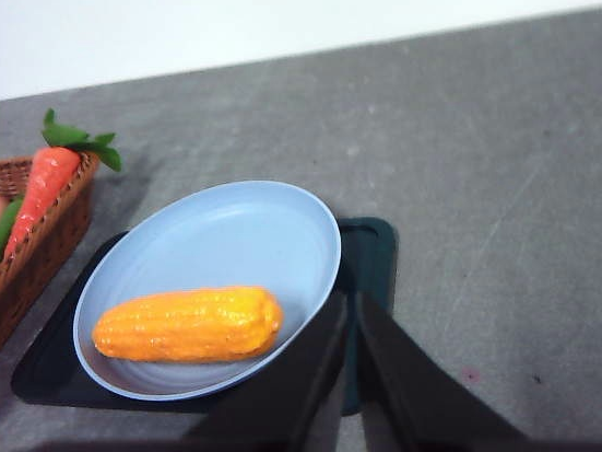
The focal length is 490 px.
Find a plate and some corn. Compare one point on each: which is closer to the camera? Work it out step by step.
Plate: pixel (229, 229), depth: about 42.5 cm
Corn: pixel (190, 324), depth: about 30.3 cm
Compare the depths: 30.3 < 42.5
Closer to the camera: corn
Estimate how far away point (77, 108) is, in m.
0.736
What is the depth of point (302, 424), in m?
0.068
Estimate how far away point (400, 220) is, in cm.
41.1
